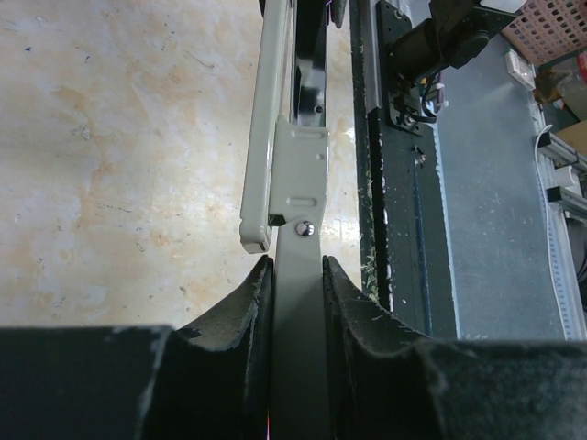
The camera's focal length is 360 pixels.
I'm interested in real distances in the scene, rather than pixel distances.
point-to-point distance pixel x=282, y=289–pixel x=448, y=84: 581 mm.
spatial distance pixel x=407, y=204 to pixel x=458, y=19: 208 mm.
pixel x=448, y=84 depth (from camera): 581 mm.
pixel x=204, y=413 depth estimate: 54 mm.
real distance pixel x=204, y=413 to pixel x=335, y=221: 320 mm.
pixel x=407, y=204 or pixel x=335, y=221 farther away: Pixel x=407, y=204.
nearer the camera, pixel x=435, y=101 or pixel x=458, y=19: Pixel x=458, y=19.
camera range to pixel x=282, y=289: 117 mm.
